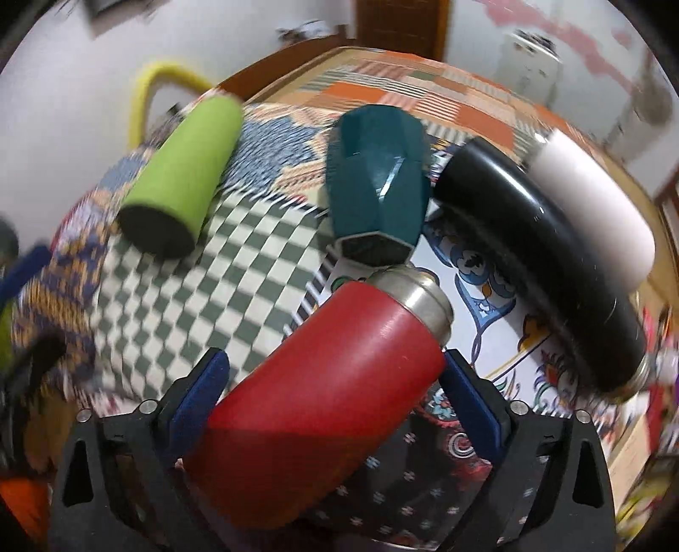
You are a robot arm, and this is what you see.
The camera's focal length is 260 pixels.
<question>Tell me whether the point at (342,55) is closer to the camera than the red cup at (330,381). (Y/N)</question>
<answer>N</answer>
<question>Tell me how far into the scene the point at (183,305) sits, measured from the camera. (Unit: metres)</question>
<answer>about 0.160 metres</answer>
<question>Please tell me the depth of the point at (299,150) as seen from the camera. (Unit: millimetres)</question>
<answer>about 228 millimetres</answer>
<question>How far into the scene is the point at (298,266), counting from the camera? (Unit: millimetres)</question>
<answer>about 169 millimetres</answer>
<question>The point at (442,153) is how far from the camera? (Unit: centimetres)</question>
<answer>about 22.1 centimetres</answer>
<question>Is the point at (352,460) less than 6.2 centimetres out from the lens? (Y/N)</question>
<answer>N</answer>
